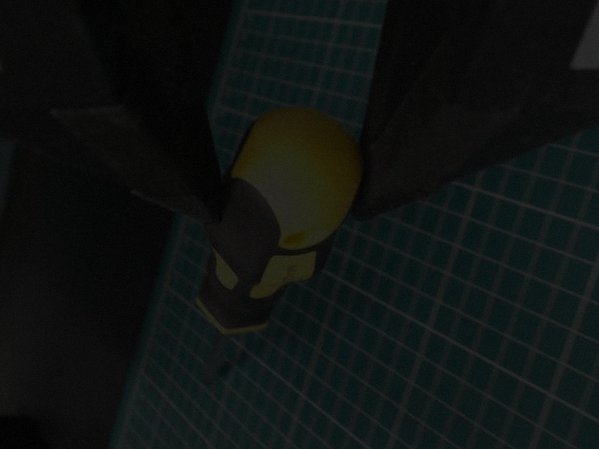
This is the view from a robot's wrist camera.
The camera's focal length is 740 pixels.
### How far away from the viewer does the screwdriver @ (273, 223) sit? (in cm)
Approximately 14.0 centimetres.

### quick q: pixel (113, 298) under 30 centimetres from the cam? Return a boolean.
False

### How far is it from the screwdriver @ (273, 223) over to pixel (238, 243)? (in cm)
Approximately 1.5 centimetres.

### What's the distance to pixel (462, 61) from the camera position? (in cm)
Approximately 8.4 centimetres.

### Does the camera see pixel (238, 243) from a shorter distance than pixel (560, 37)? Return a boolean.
False

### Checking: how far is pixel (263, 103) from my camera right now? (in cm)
Approximately 34.6 centimetres.

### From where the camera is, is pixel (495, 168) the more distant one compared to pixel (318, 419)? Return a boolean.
False

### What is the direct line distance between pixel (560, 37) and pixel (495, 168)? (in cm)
Approximately 16.8 centimetres.

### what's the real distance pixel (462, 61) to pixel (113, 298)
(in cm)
Approximately 37.0 centimetres.

